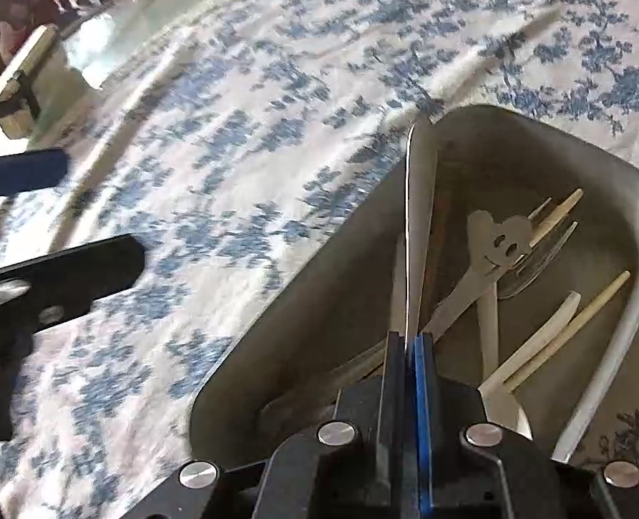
[request] Pixel [541, 287] — depth in m?
[reply] 0.193 metres
[request] Does the camera see pixel [225, 116] at a greater distance than pixel [310, 239]? True or false?
[reply] True
[request] How far is pixel [119, 96] from where the picture was taken in m?
[reply] 0.401 metres
[request] i need the depth for pixel [274, 272]
Measure in m.
[reply] 0.242 metres
